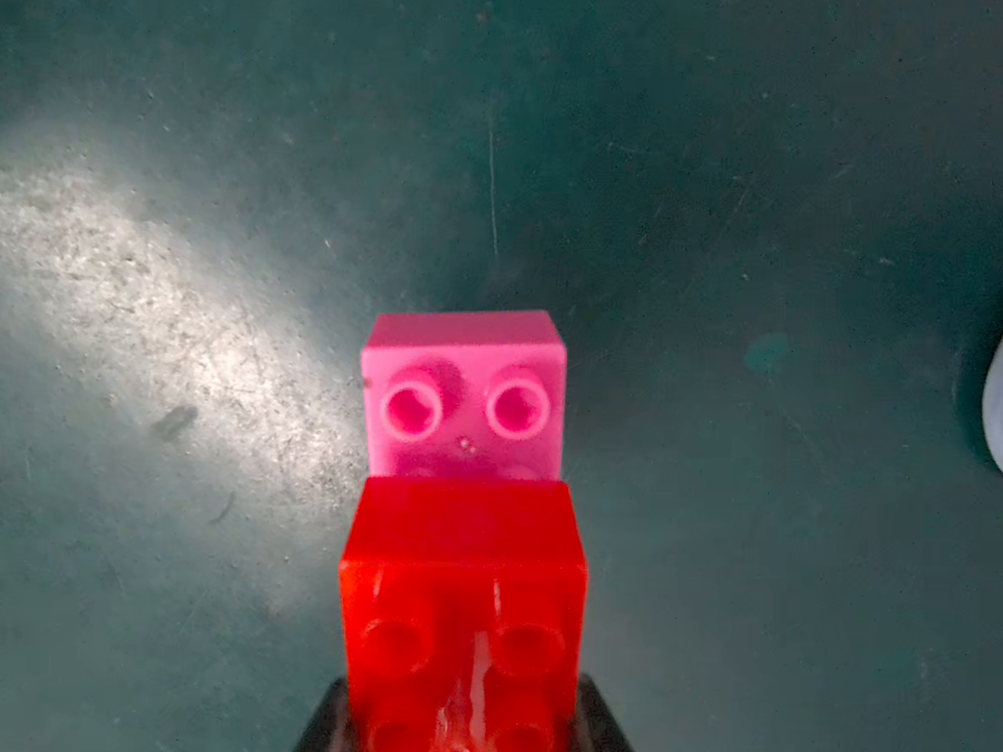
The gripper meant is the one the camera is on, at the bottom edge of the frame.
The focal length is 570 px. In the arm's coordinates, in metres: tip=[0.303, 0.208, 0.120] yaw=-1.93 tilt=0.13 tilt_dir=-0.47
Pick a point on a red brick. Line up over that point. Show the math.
Red brick: pixel (460, 663)
Going straight down, the gripper lands at: (441, 716)
Offset right in the image ≈ 0.002 m
Offset up in the image ≈ 0.020 m
Image right, in the arm's axes = (cos(yaw), sin(yaw)) = (cos(-1.93), sin(-1.93)) = (-0.352, -0.936)
Image up, in the arm's axes = (-sin(yaw), cos(yaw)) = (0.936, -0.352)
Move = offset right · image right + offset up · image up = 0.002 · (-0.352, -0.936) + 0.020 · (0.936, -0.352) = (0.018, -0.009) m
Target = tip + move = (0.303, 0.208) + (0.018, -0.009) = (0.321, 0.199) m
Length of the move = √(0.018² + (-0.009)²) = 0.02012 m
Already lined up (within 0.02 m)? 0.02012 ≥ 0.02, so no
